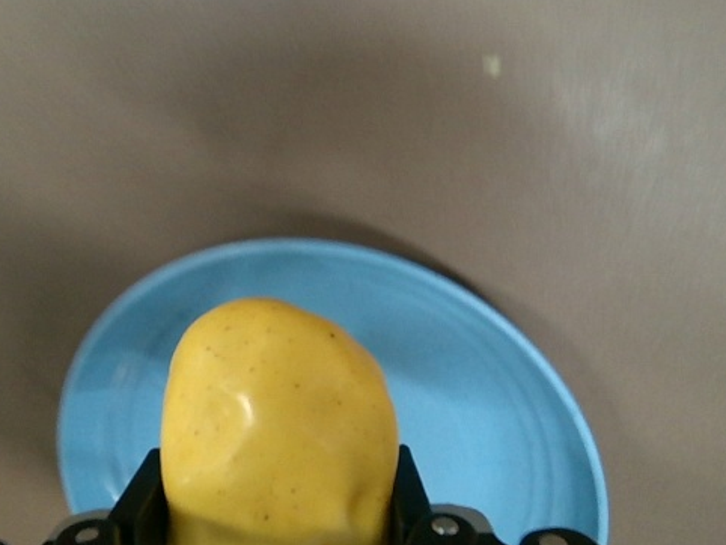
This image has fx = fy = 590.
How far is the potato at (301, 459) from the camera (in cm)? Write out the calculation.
Real size ≈ 5.4 cm
Opposite edges: (161, 459), (396, 459)
Size in the image = 396 − 161 = 235 px
Depth = focal length × real size / size in the image = 590 × 5.4 / 235 = 13.6 cm
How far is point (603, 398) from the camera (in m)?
0.196
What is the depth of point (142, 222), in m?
0.216
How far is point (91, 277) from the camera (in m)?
0.227
